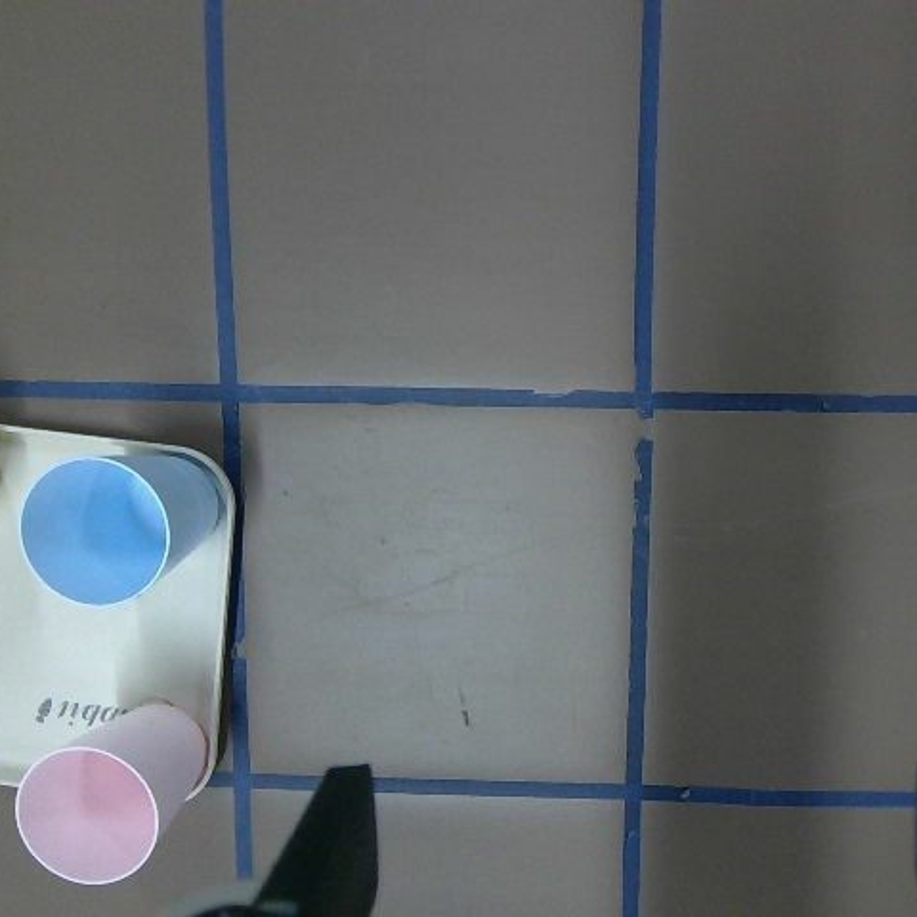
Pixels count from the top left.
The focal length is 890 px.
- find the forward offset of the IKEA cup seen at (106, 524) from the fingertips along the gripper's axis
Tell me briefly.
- 33.4 cm in the pointing direction.
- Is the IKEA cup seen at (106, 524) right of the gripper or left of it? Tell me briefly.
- Hmm, left.
